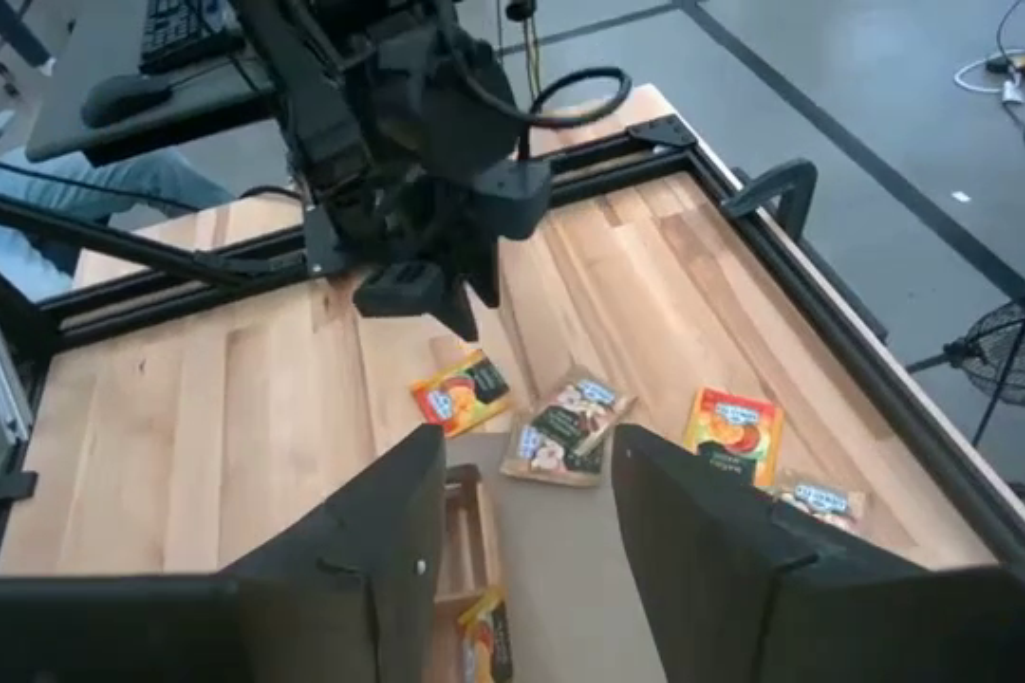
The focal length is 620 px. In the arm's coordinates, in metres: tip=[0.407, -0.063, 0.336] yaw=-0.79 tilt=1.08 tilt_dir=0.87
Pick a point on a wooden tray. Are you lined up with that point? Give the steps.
Wooden tray: pixel (471, 537)
Where the gripper would land if it went straight down: below the picture
Offset right in the picture ≈ -0.071 m
Offset up in the picture ≈ 0.130 m
Picture right, in the arm's axes = (cos(yaw), sin(yaw)) = (cos(-0.79), sin(-0.79)) = (0.704, -0.710)
Picture up, in the arm's axes = (-sin(yaw), cos(yaw)) = (0.710, 0.704)
Move = offset right × picture right + offset up × picture up = -0.071 × (0.704, -0.710) + 0.130 × (0.710, 0.704) = (0.042, 0.142) m
Goal = tip + move = (0.407, -0.063) + (0.042, 0.142) = (0.449, 0.079) m
Distance to move = √(0.042² + 0.142²) = 0.148 m
Lined up (within 0.02 m)? 0.148 ≥ 0.02, so no
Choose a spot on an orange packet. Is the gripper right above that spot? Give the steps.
Orange packet: pixel (733, 433)
Where the gripper would land if it went straight down: below the picture
Offset right in the picture ≈ 0.132 m
Offset up in the picture ≈ 0.200 m
Picture right, in the arm's axes = (cos(yaw), sin(yaw)) = (cos(-0.79), sin(-0.79)) = (0.704, -0.710)
Picture up, in the arm's axes = (-sin(yaw), cos(yaw)) = (0.710, 0.704)
Move = offset right × picture right + offset up × picture up = 0.132 × (0.704, -0.710) + 0.200 × (0.710, 0.704) = (0.235, 0.047) m
Goal = tip + move = (0.407, -0.063) + (0.235, 0.047) = (0.642, -0.016) m
Distance to move = √(0.235² + 0.047²) = 0.240 m
Lined up (within 0.02 m)? 0.240 ≥ 0.02, so no
